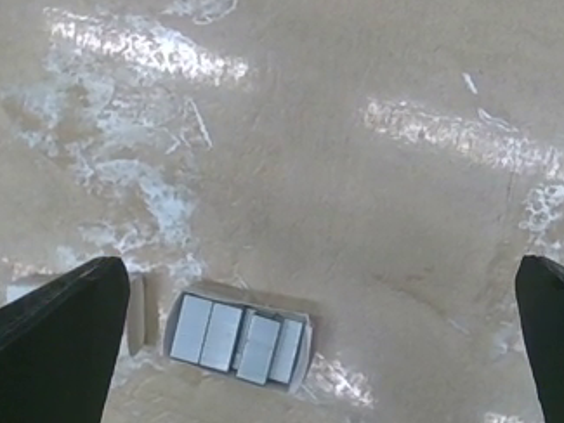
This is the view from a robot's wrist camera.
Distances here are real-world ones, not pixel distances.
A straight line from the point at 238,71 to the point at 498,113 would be one hundred ten millimetres long.
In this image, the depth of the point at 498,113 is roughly two hundred seventy-three millimetres.
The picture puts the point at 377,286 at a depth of two hundred eighty-three millimetres.
